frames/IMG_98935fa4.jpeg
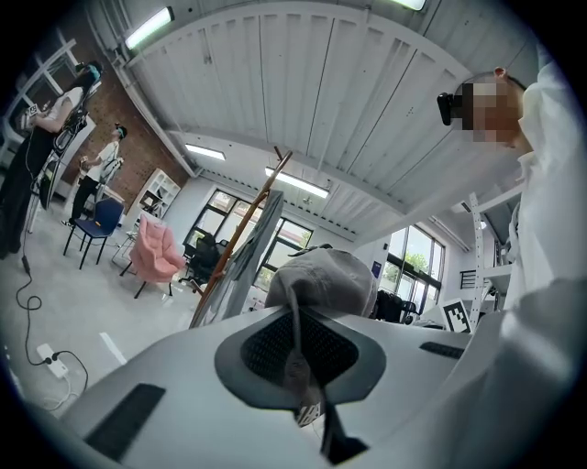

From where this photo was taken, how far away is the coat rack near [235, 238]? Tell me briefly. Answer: Around 0.62 m.
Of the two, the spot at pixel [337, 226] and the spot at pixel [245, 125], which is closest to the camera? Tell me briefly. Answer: Pretty sure it's the spot at pixel [245, 125].
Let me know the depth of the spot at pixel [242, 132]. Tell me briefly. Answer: The camera is 2.11 m from the spot at pixel [242, 132].
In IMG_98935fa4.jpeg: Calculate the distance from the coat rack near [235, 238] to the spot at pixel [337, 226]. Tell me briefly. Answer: My estimate is 3.72 m.
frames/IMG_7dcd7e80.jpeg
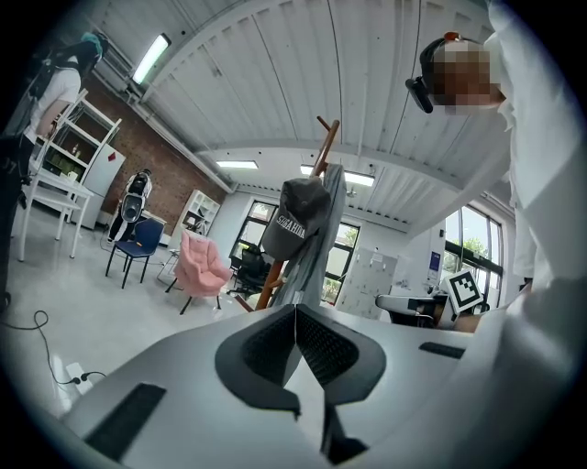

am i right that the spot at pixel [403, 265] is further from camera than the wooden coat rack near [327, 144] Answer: yes
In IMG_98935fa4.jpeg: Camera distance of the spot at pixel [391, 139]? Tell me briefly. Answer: Maybe 1.28 m.
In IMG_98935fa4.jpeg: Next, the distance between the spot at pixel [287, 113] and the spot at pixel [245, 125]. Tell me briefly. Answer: That's roughly 0.87 m.
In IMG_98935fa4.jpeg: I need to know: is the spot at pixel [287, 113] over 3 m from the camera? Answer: no
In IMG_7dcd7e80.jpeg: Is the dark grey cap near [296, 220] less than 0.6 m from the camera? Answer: yes
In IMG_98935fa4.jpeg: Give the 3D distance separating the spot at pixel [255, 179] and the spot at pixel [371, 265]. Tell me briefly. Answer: About 4.18 m.
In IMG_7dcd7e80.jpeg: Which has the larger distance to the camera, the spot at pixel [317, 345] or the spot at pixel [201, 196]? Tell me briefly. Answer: The spot at pixel [201, 196].
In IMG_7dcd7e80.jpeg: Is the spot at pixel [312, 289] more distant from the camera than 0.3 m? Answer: yes
